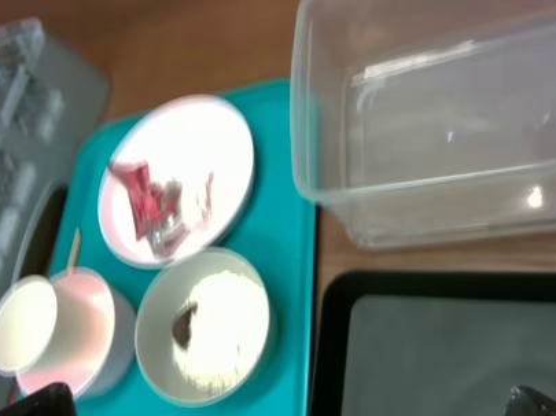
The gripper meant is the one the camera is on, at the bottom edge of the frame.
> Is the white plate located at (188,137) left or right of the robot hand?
Left
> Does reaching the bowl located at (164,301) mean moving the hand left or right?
Left
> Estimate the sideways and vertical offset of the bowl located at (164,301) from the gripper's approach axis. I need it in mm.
Left: 107 millimeters; down: 130 millimeters
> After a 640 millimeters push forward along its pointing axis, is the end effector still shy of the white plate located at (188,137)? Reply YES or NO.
NO
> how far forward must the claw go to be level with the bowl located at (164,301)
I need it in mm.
254 millimeters
